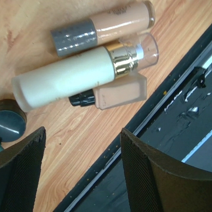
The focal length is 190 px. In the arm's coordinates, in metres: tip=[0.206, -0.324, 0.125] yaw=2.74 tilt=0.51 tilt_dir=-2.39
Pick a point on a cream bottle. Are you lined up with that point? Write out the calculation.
Cream bottle: pixel (65, 81)
Where the gripper would land: (68, 97)
Offset right in the picture ≈ -0.003 m
Offset up in the picture ≈ 0.020 m
Picture right, in the arm's axes = (cos(yaw), sin(yaw)) = (cos(2.74), sin(2.74)) = (-0.920, 0.391)
Picture up, in the arm's axes = (-sin(yaw), cos(yaw)) = (-0.391, -0.920)
Move = offset right × picture right + offset up × picture up = -0.003 × (-0.920, 0.391) + 0.020 × (-0.391, -0.920) = (-0.005, -0.020) m
Target = tip + move = (0.206, -0.324) + (-0.005, -0.020) = (0.201, -0.344) m
Distance to move = √((-0.005)² + (-0.020)²) = 0.021 m
Lined up (within 0.02 m)? 0.021 ≥ 0.02, so no
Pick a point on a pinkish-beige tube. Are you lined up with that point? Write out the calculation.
Pinkish-beige tube: pixel (104, 27)
Where the gripper would land: (68, 97)
Offset right in the picture ≈ 0.041 m
Offset up in the picture ≈ 0.074 m
Picture right, in the arm's axes = (cos(yaw), sin(yaw)) = (cos(2.74), sin(2.74)) = (-0.920, 0.391)
Picture up, in the arm's axes = (-sin(yaw), cos(yaw)) = (-0.391, -0.920)
Move = offset right × picture right + offset up × picture up = 0.041 × (-0.920, 0.391) + 0.074 × (-0.391, -0.920) = (-0.067, -0.052) m
Target = tip + move = (0.206, -0.324) + (-0.067, -0.052) = (0.139, -0.376) m
Distance to move = √((-0.067)² + (-0.052)²) = 0.085 m
Lined up (within 0.02 m)? 0.085 ≥ 0.02, so no
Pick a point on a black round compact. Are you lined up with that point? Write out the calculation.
Black round compact: pixel (6, 126)
Where the gripper would land: (68, 97)
Offset right in the picture ≈ -0.073 m
Offset up in the picture ≈ -0.032 m
Picture right, in the arm's axes = (cos(yaw), sin(yaw)) = (cos(2.74), sin(2.74)) = (-0.920, 0.391)
Picture up, in the arm's axes = (-sin(yaw), cos(yaw)) = (-0.391, -0.920)
Move = offset right × picture right + offset up × picture up = -0.073 × (-0.920, 0.391) + (-0.032) × (-0.391, -0.920) = (0.080, 0.001) m
Target = tip + move = (0.206, -0.324) + (0.080, 0.001) = (0.286, -0.323) m
Distance to move = √(0.080² + 0.001²) = 0.080 m
Lined up (within 0.02 m)? 0.080 ≥ 0.02, so no
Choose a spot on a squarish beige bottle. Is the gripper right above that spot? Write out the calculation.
Squarish beige bottle: pixel (122, 90)
Where the gripper would land: (68, 97)
Offset right in the picture ≈ 0.069 m
Offset up in the picture ≈ 0.001 m
Picture right, in the arm's axes = (cos(yaw), sin(yaw)) = (cos(2.74), sin(2.74)) = (-0.920, 0.391)
Picture up, in the arm's axes = (-sin(yaw), cos(yaw)) = (-0.391, -0.920)
Move = offset right × picture right + offset up × picture up = 0.069 × (-0.920, 0.391) + 0.001 × (-0.391, -0.920) = (-0.064, 0.026) m
Target = tip + move = (0.206, -0.324) + (-0.064, 0.026) = (0.142, -0.298) m
Distance to move = √((-0.064)² + 0.026²) = 0.069 m
Lined up (within 0.02 m)? 0.069 ≥ 0.02, so no
